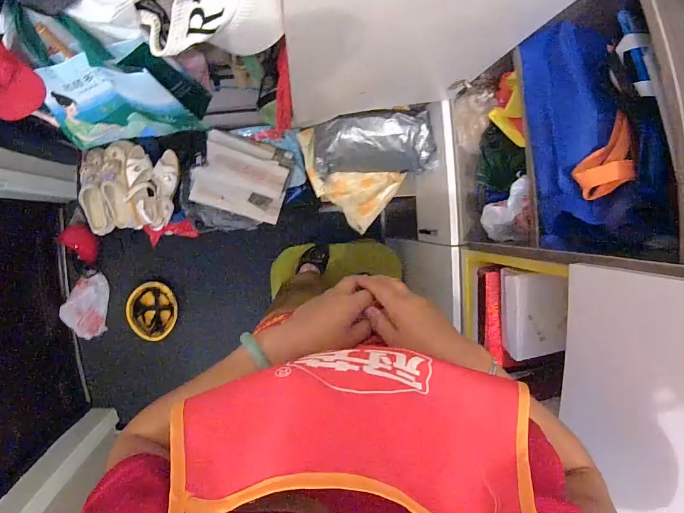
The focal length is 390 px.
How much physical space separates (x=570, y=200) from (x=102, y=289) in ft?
6.032

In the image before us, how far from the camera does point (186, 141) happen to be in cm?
105.0

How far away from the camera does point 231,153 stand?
1068 mm

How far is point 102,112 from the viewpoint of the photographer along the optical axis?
463 mm

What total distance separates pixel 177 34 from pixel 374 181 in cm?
82.4

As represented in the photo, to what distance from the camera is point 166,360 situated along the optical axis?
5.622ft

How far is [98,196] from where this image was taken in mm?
987

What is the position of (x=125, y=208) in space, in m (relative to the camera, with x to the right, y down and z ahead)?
(-0.652, -0.137, 1.022)

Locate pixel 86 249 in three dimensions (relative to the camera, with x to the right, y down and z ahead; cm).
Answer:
(-118.0, -2.2, 149.7)

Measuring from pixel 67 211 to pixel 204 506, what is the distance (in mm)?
1922

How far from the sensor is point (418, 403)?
234 mm

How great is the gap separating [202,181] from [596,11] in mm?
1041

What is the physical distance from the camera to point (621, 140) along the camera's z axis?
0.401m

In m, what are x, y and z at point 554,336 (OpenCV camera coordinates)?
(0.409, 0.161, 0.662)

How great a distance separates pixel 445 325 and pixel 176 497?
0.326m

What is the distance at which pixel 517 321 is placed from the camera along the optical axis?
666 mm

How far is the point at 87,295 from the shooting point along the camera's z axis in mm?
1549
